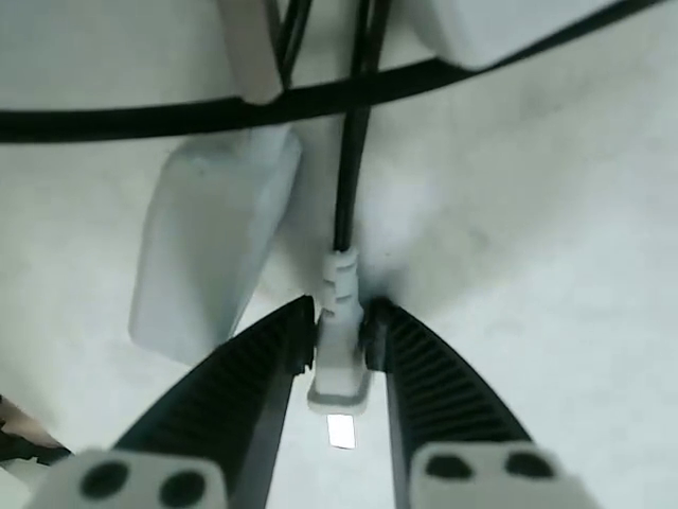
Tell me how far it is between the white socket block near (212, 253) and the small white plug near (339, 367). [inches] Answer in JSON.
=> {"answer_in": 1.8}
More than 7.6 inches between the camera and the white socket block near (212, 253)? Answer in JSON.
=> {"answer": false}
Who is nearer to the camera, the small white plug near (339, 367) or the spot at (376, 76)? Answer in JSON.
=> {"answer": "spot at (376, 76)"}
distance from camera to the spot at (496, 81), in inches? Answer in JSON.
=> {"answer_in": 3.5}
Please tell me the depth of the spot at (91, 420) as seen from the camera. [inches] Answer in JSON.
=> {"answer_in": 7.6}
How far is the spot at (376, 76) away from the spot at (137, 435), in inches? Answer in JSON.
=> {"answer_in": 3.0}
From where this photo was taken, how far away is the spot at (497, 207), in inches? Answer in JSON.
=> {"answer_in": 4.0}
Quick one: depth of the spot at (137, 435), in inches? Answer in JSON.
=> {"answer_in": 3.4}
